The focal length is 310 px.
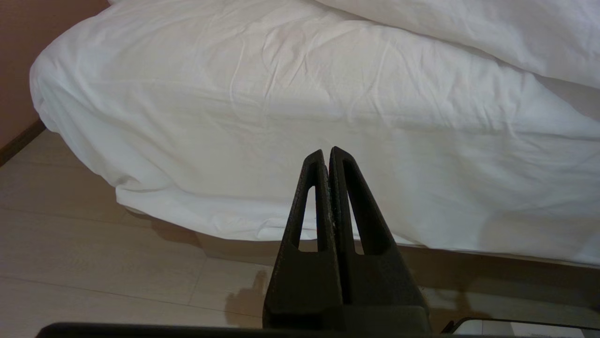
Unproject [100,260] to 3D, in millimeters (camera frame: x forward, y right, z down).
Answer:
(848, -561, 240)

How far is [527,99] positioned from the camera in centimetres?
35.7

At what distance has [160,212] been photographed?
0.554 meters

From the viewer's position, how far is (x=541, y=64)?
35.4 centimetres

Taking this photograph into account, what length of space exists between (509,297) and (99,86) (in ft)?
3.145

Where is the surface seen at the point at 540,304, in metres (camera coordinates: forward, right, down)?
(0.730, 0.573, 0.310)

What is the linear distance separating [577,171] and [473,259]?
1.614 ft

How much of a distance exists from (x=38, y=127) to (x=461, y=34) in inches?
58.85

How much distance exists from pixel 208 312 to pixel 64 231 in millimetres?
537

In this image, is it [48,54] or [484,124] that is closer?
[484,124]

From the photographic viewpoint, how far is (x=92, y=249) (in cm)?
87.2

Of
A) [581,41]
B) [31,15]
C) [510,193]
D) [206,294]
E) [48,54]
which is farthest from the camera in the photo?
[31,15]

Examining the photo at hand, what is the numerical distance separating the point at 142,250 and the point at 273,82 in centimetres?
70.5

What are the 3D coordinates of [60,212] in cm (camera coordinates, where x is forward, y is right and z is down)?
(95.4, -75.9, 11.9)

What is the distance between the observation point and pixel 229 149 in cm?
45.4

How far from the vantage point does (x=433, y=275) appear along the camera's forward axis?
784 mm

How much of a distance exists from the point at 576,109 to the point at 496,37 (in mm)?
122

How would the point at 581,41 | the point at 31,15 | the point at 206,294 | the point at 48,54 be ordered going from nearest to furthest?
the point at 581,41 < the point at 48,54 < the point at 206,294 < the point at 31,15

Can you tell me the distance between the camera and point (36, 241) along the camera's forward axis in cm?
89.3

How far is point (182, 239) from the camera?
87.5cm

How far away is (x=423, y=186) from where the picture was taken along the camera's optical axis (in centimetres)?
42.9

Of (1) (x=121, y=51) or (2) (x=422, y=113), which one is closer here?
(2) (x=422, y=113)

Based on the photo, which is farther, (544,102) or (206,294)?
(206,294)
